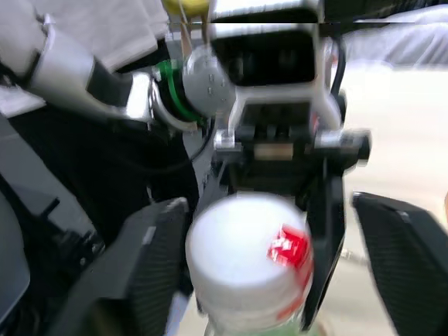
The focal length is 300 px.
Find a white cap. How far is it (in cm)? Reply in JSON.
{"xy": [247, 290], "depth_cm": 7.5}
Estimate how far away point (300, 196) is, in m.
0.16
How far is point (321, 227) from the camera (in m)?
0.13
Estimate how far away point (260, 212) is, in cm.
9.1
